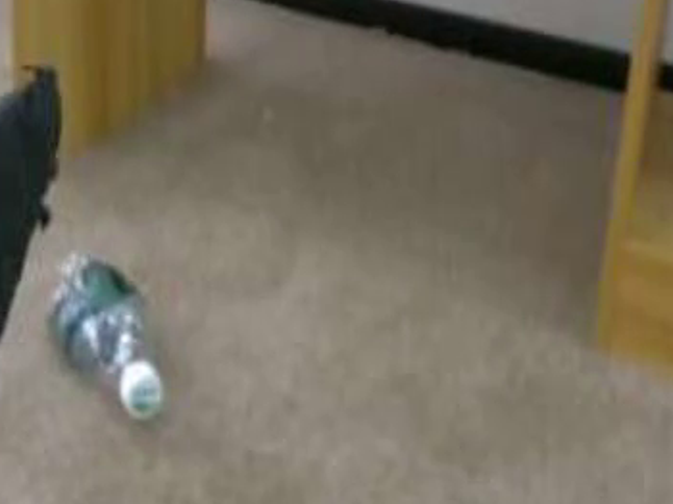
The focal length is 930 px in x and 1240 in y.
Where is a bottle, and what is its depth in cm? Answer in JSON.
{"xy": [95, 320], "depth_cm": 78.8}
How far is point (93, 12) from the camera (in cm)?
113.3
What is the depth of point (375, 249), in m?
1.001
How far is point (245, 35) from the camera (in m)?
1.488
